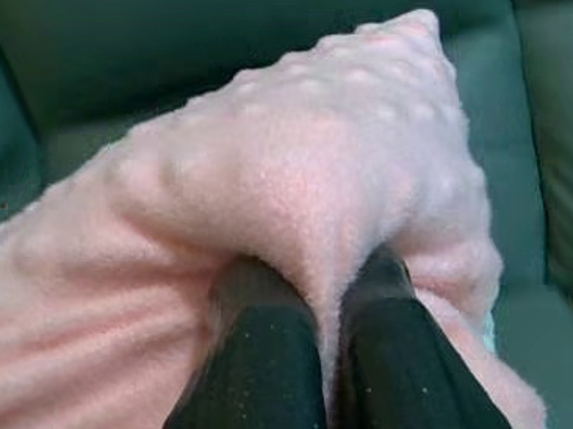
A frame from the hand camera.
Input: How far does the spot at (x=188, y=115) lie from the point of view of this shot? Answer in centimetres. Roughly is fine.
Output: 14 centimetres.
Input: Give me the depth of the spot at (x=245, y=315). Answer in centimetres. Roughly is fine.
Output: 7 centimetres.
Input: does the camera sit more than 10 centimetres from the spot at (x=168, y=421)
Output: Nope.
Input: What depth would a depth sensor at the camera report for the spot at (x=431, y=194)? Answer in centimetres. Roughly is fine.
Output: 12 centimetres.
